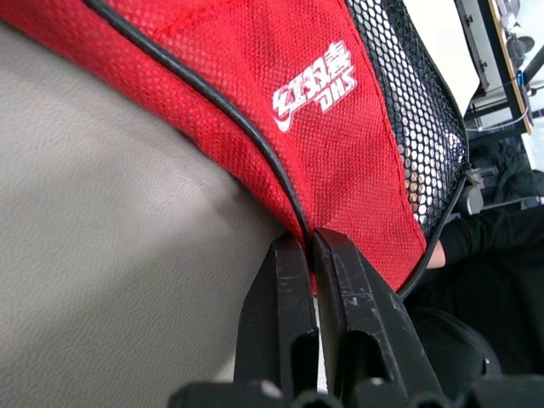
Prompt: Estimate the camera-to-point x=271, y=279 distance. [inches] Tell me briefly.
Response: Roughly 2.8 inches from the viewpoint.

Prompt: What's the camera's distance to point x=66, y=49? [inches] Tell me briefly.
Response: I'd say 2.7 inches.

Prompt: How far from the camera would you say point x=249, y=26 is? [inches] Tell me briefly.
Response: Its depth is about 3.5 inches.

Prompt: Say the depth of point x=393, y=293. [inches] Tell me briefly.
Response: It's roughly 2.7 inches from the lens.

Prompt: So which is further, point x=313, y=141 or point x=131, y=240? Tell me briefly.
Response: Point x=313, y=141 is further.

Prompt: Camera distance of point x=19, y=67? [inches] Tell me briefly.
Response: Roughly 2.6 inches.

